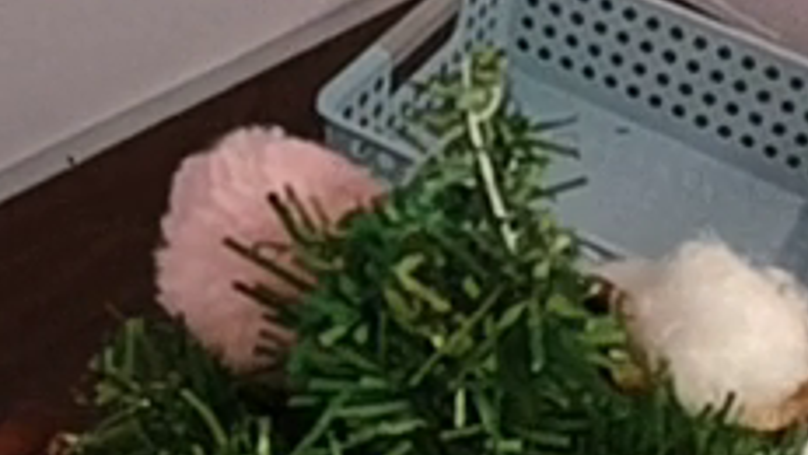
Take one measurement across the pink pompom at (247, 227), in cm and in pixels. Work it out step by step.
True size ≈ 4.4 cm
Edges: (182, 321), (308, 140)
Size in the image = √((308 - 182)² + (321 - 140)²) = 221 px
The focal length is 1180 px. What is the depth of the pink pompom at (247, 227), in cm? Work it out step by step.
Distance from the camera = focal length · true size / size in the image = 1180 · 4.4 / 221 = 23.5 cm
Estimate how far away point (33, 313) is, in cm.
54.9
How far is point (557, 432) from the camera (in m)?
0.191
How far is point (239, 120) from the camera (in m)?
0.675
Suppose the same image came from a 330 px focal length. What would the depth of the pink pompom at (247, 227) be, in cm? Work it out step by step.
Distance from the camera = focal length · true size / size in the image = 330 · 4.4 / 221 = 6.6 cm
